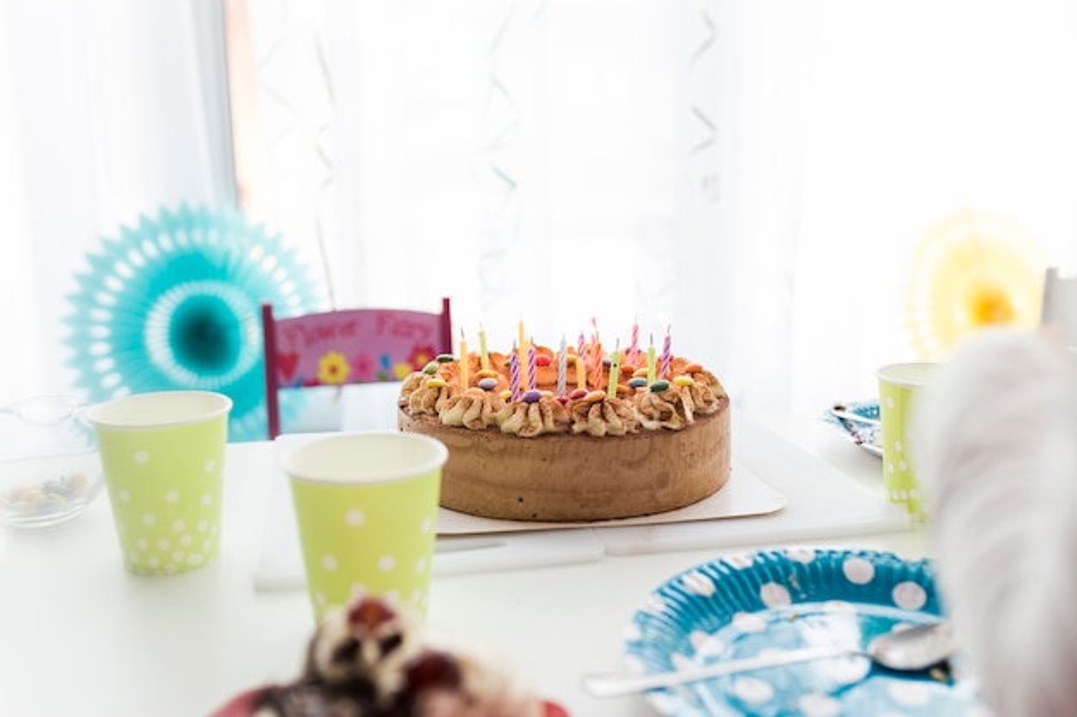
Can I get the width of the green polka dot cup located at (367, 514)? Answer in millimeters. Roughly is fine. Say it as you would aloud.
Seventy-four millimetres.
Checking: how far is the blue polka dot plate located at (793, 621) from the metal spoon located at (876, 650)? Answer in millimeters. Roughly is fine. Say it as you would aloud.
Sixty-three millimetres.
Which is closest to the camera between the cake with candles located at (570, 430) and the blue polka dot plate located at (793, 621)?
The blue polka dot plate.
